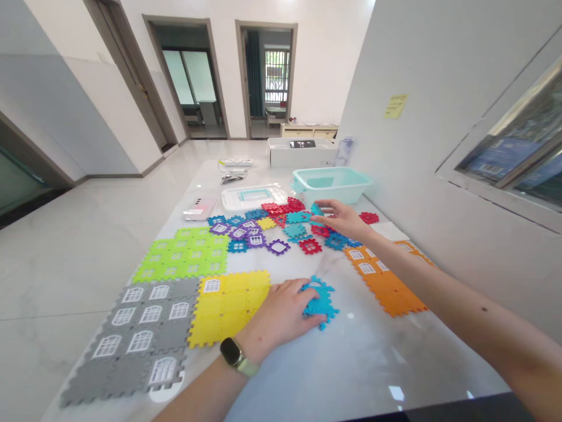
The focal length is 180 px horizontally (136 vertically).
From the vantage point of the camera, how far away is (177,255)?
455 mm

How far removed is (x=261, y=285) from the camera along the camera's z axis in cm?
38.5

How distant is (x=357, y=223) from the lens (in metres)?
0.363

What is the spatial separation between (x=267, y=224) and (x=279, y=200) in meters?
0.162

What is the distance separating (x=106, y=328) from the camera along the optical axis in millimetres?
316

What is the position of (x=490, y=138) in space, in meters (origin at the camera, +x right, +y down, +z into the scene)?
(0.409, -0.185, 0.354)

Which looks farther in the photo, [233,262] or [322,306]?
[233,262]

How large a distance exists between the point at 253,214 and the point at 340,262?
1.026 ft

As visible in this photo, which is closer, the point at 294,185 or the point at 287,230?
the point at 287,230

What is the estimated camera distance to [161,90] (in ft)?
8.709

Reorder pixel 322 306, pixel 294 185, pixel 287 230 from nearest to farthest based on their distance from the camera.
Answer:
1. pixel 322 306
2. pixel 287 230
3. pixel 294 185

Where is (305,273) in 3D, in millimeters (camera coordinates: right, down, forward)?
(57, 188, 413)

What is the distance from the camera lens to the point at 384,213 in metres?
0.611

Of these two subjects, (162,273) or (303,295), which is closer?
(303,295)

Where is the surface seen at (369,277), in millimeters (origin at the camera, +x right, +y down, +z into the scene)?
(198, 196, 407)

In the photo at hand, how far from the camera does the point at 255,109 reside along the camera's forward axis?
6202 millimetres

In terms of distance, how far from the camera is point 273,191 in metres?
0.713

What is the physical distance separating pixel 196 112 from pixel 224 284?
21.349 feet

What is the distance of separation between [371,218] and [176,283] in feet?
1.930

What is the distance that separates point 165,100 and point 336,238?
3.819m

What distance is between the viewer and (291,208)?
1.991 feet

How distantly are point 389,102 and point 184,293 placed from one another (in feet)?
2.845

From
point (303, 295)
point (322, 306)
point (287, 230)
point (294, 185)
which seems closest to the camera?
point (303, 295)
